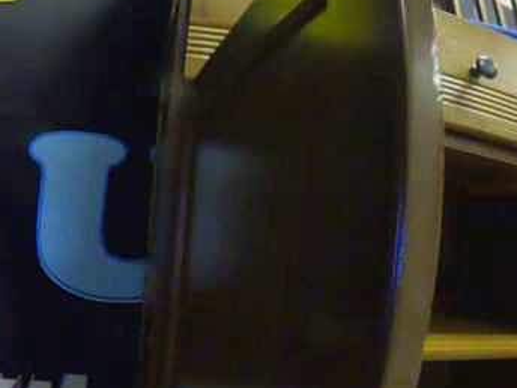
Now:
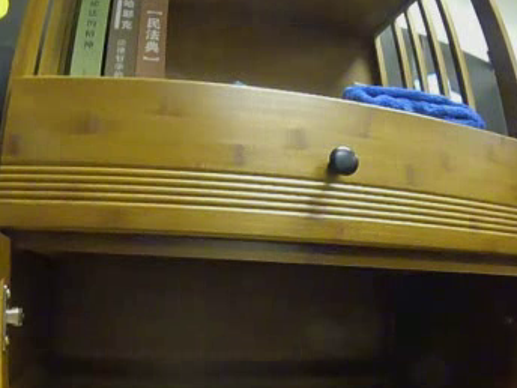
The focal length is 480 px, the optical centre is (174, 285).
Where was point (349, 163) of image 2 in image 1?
[489, 69]
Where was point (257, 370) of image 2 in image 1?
hidden
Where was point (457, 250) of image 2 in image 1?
out of view
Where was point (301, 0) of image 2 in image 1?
out of view
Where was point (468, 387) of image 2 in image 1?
out of view
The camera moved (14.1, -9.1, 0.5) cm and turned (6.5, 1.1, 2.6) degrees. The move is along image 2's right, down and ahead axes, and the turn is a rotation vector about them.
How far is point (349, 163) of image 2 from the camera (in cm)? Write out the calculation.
Same point in image 1: (489, 69)
Lens distortion: too large to triangulate
Depth by eye ≈ 37.4 cm
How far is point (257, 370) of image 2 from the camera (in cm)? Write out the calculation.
Same point in image 1: hidden, so can't triangulate
Depth by eye ≈ 76.4 cm
